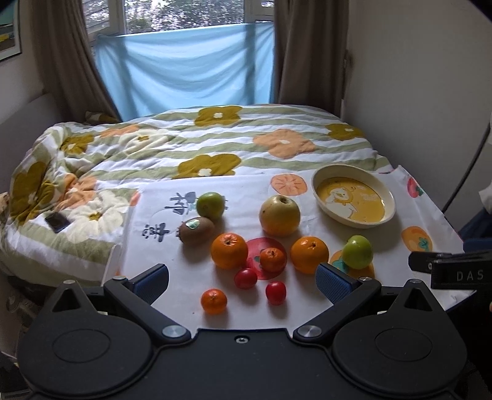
Counting the small red tomato at 275,290 and the green apple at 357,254, how many lie further left in the image than the green apple: one or none?
A. one
B. none
A
If the small red tomato at 275,290 is struck on the side facing toward the green apple, which way does it get knocked from the camera's view, right or left?
A. left
B. right
A
